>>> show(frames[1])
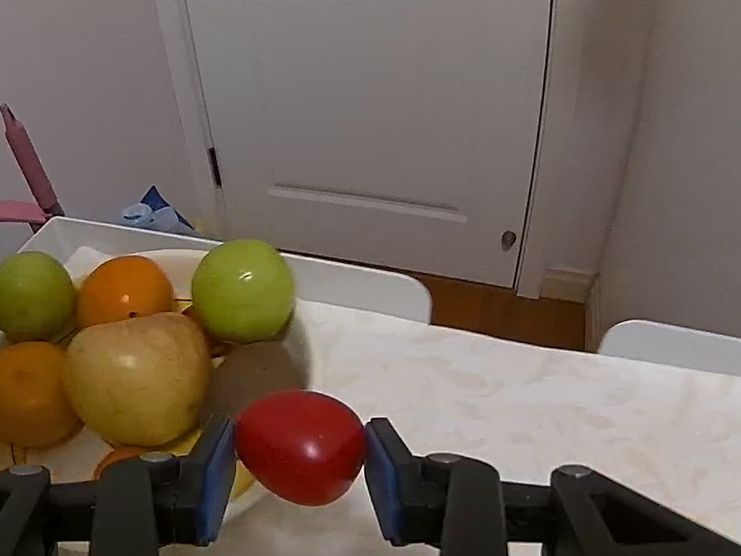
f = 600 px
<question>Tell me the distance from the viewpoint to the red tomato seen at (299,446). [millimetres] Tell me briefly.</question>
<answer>Looks like 130 millimeters.</answer>
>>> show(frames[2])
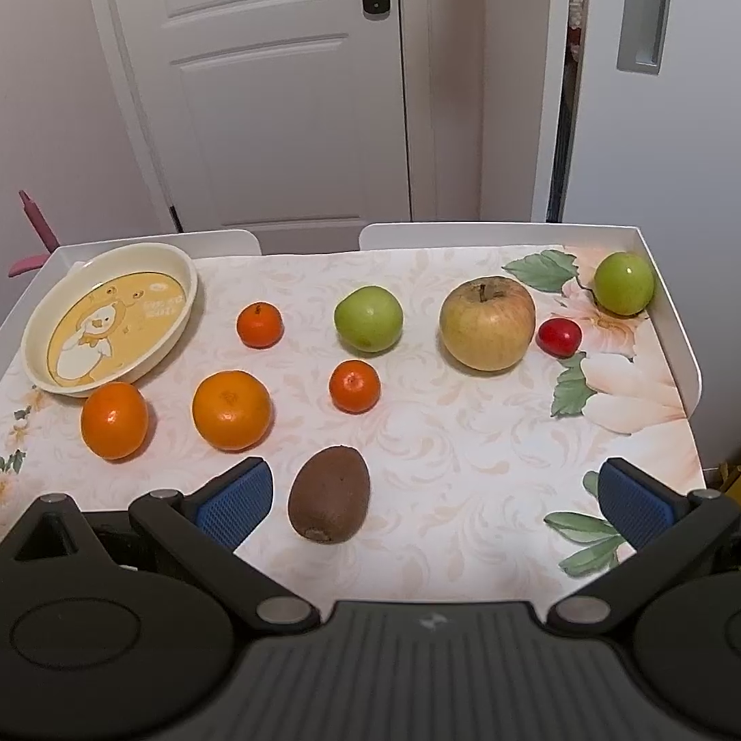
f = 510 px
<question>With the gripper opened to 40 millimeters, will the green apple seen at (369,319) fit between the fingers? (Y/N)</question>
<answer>N.</answer>
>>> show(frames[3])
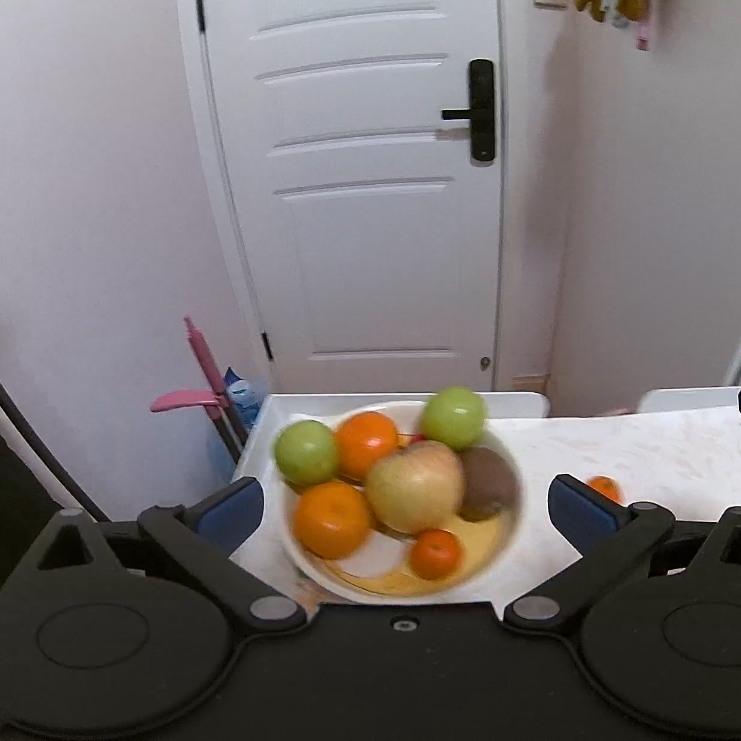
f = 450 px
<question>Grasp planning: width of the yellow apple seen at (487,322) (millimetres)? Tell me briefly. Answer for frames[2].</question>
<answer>It's about 70 millimeters across.</answer>
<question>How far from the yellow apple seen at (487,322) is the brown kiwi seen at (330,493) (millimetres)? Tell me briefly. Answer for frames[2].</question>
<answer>They're about 158 millimeters apart.</answer>
